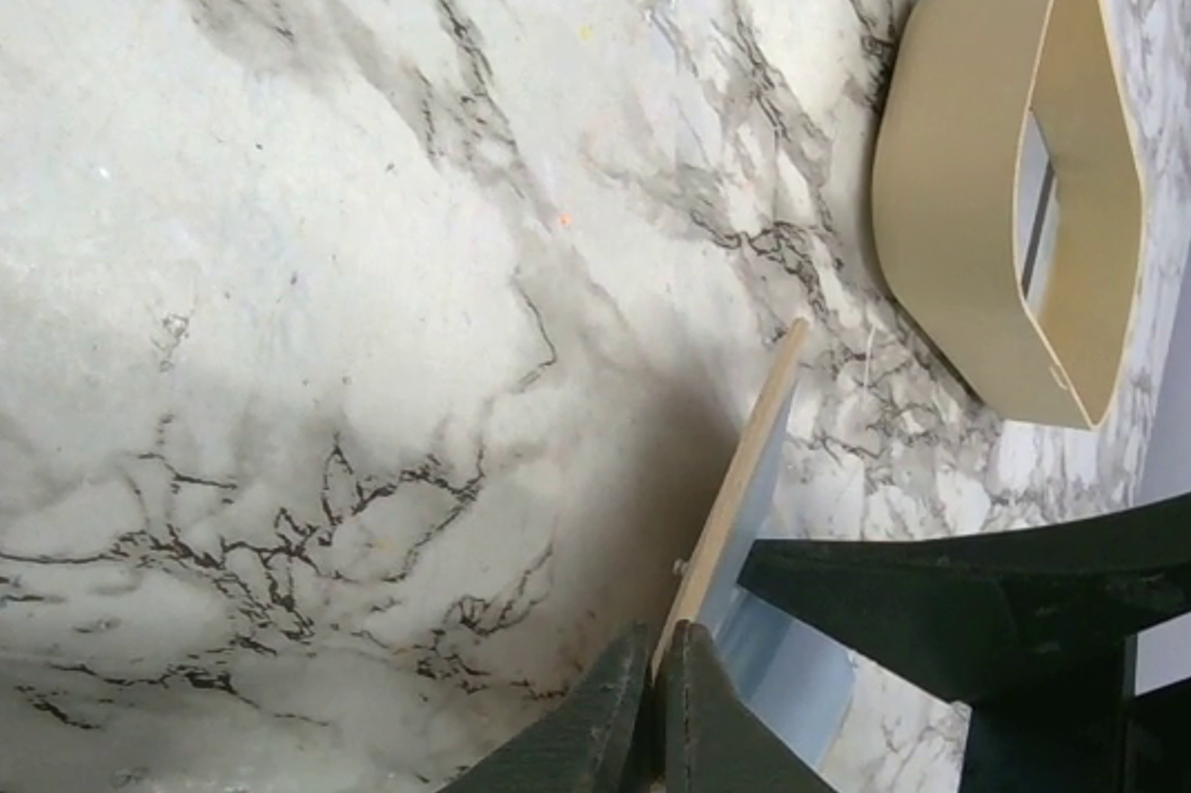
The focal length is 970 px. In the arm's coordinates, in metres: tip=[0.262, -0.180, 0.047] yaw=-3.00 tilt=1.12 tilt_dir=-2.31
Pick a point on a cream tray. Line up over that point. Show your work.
Cream tray: at (960, 197)
Spot straight below the gripper: (484, 598)
Gap right in the image ≈ 0.140 m
Gap up in the image ≈ 0.072 m
Image right, in the arm's axes = (cos(yaw), sin(yaw)) = (cos(-3.00), sin(-3.00)) = (-0.990, -0.141)
Image up, in the arm's axes = (-sin(yaw), cos(yaw)) = (0.141, -0.990)
Move = gap right * image right + gap up * image up = 0.140 * (-0.990, -0.141) + 0.072 * (0.141, -0.990) = (-0.128, -0.091) m
Target = tip + move = (0.262, -0.180) + (-0.128, -0.091) = (0.134, -0.271) m
Length of the move = sqrt((-0.128)^2 + (-0.091)^2) = 0.157 m
Lined up before the move (within 0.02 m)? 0.157 >= 0.02, so no
